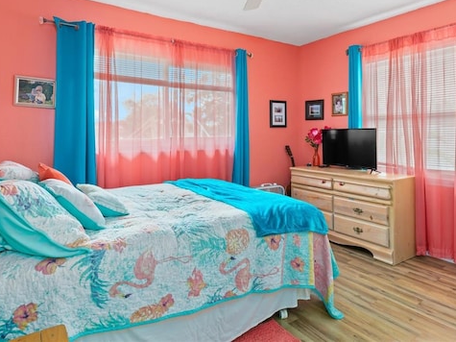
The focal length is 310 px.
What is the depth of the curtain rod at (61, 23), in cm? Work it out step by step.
Edge pixels: (38, 20), (78, 25)
Actual span ≈ 38.3 cm
Span in the image = √((78 - 38)² + (25 - 20)²) = 40 px
Depth = focal length · actual span / span in the image = 310 · 38.3 / 40 = 296.8 cm
